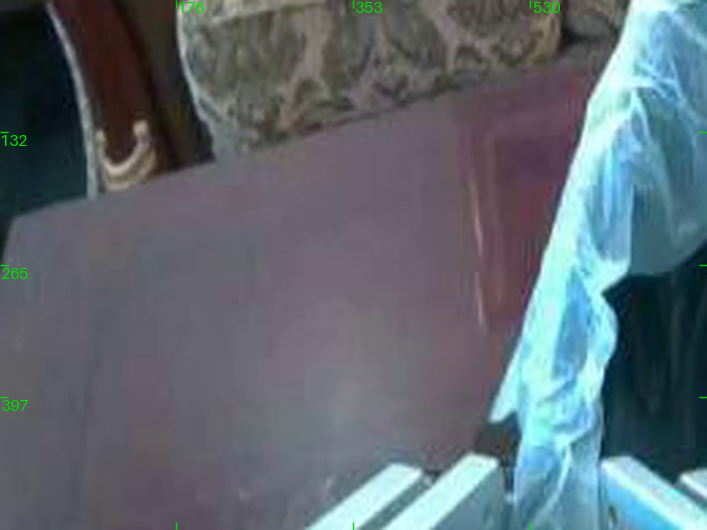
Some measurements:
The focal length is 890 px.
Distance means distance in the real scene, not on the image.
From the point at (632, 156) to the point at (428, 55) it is 1035 mm.
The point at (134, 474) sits 638 mm from the camera.
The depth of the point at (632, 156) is 175 mm.
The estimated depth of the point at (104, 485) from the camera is 638 mm.
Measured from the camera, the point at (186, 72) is 1223 mm away.
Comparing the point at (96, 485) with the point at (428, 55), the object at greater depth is the point at (428, 55).
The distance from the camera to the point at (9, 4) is 1198 mm.
